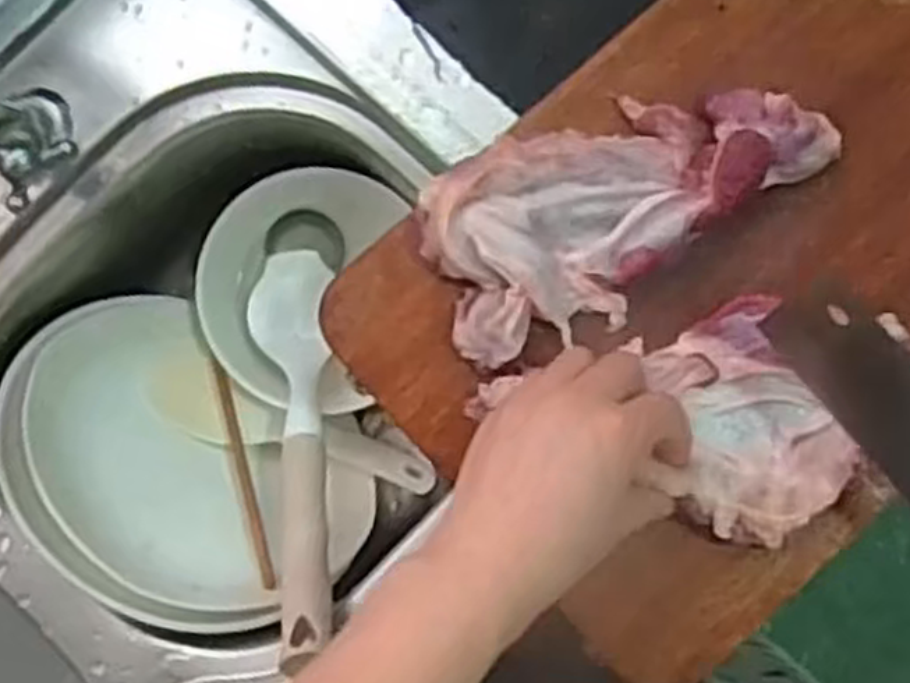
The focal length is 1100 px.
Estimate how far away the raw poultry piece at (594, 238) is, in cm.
53.7
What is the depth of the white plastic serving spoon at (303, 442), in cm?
63.0
